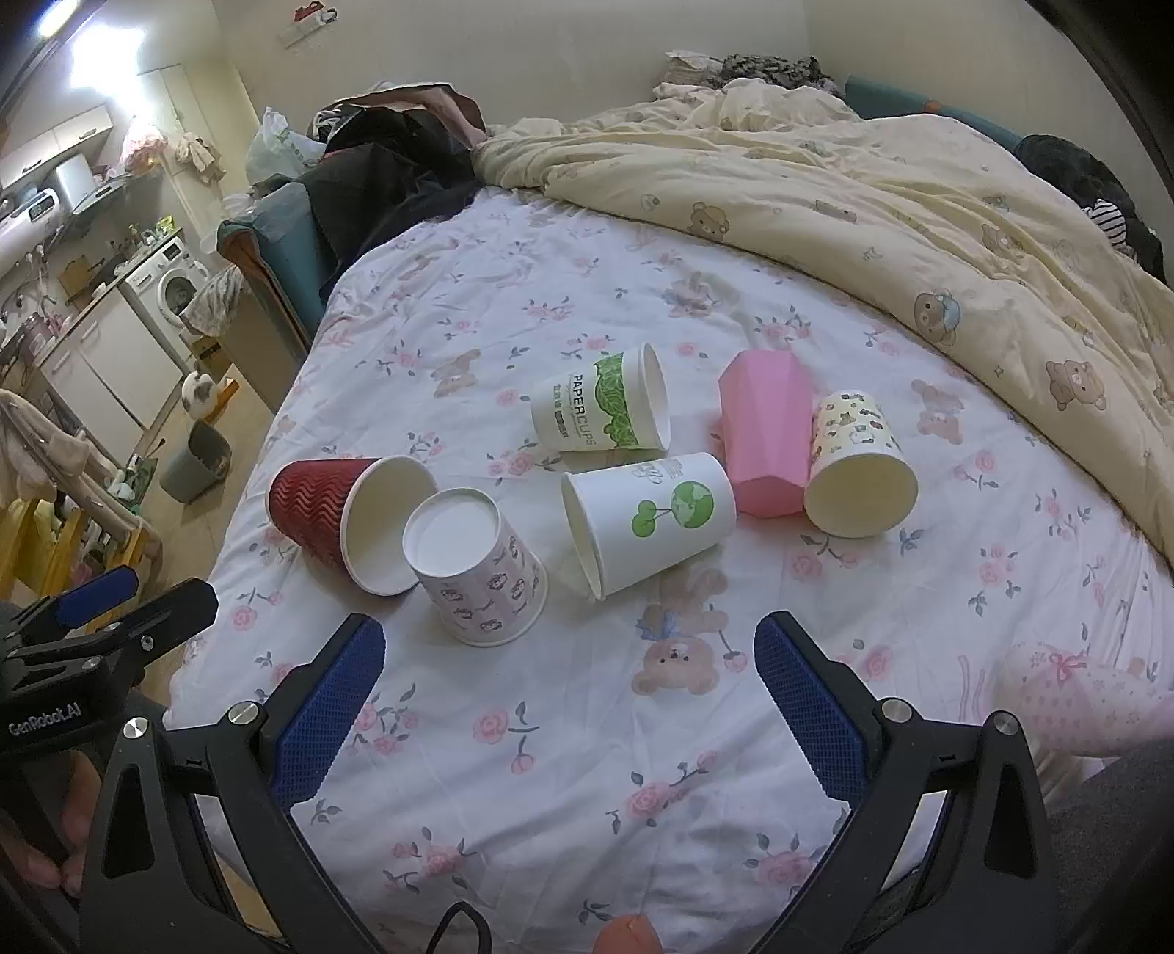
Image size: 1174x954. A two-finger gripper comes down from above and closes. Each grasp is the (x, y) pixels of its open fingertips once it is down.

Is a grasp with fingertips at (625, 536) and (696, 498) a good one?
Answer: No

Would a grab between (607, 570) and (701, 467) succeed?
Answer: No

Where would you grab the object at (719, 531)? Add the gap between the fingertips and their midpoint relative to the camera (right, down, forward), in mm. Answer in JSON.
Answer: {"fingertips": [[619, 462], [697, 578]], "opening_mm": 85, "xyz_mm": [46, 14, 238]}

